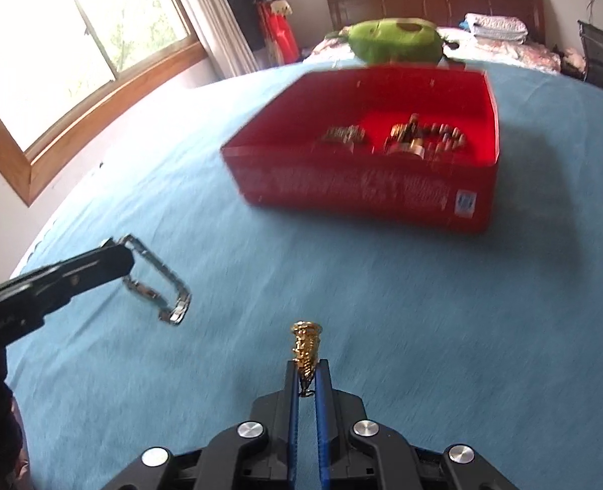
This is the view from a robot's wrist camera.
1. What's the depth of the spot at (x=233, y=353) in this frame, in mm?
The range from the camera to the spot at (x=233, y=353) is 213 millimetres.
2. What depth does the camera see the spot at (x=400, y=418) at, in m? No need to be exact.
The distance between the lens and the spot at (x=400, y=418) is 0.15 metres.
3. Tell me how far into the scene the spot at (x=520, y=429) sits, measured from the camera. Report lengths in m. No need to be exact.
The depth of the spot at (x=520, y=429) is 0.12 metres.
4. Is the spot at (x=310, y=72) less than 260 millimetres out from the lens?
no
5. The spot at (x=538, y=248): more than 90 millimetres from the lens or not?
yes
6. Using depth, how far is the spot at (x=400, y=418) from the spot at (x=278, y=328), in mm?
distance from the spot at (x=400, y=418) to the spot at (x=278, y=328) is roughly 106 millimetres
